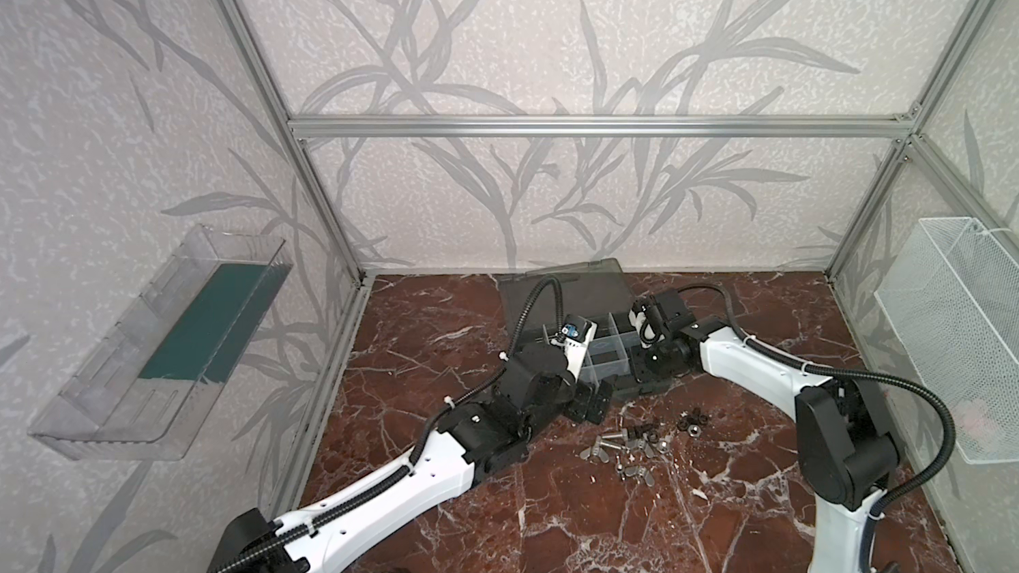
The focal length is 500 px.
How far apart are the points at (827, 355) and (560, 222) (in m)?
0.663
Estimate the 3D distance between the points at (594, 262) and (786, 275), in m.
0.479
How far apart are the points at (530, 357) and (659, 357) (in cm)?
31.3
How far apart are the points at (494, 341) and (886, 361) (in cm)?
86.1
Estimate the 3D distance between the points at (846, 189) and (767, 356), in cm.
70.7
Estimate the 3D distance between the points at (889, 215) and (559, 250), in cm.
73.4
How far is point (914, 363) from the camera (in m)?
0.830
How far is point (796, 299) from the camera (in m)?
1.192
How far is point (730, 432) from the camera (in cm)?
96.8
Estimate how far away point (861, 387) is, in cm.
53.8
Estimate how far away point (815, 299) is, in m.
1.196
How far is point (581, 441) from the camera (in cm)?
95.7
